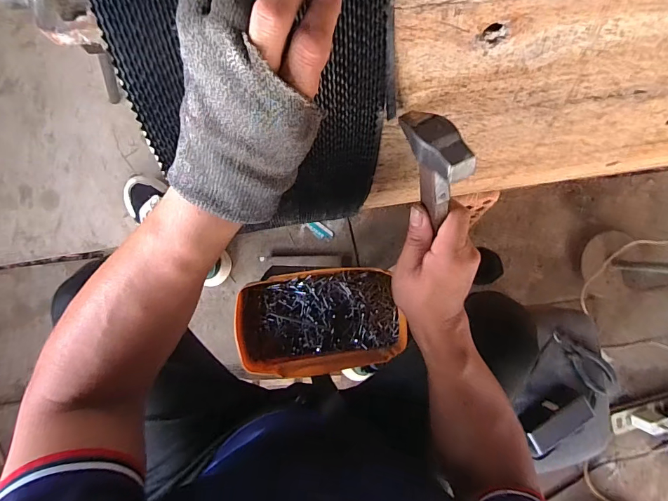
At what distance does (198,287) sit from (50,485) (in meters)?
0.160

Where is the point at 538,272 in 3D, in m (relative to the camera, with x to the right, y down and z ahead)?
(0.520, 0.056, 1.000)

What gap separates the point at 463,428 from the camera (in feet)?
1.359

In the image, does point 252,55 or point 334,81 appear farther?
point 334,81

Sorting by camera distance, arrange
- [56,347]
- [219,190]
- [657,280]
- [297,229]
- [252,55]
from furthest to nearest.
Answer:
[657,280], [297,229], [56,347], [219,190], [252,55]

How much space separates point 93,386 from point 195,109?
0.736 ft

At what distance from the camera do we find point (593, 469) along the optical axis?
3.233 feet

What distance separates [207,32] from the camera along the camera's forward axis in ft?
0.709

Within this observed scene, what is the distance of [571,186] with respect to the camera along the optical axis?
993mm

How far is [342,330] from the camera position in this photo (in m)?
0.526

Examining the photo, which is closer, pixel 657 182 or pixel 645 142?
pixel 645 142

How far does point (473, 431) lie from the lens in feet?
1.344

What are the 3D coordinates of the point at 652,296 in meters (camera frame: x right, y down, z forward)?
(0.822, 0.119, 1.016)

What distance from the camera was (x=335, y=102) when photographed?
1.018 ft

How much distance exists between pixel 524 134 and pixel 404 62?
0.160 m

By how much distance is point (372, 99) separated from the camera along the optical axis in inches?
12.36

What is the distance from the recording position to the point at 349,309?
527 millimetres

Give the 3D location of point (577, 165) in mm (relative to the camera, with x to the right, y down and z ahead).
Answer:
(294, -102, 474)

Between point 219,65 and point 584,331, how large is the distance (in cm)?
79.0

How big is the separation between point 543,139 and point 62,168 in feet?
3.098

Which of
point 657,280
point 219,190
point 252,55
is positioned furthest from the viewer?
point 657,280

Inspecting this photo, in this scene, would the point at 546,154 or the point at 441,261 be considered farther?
the point at 546,154

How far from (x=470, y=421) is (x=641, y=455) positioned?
3.147 ft
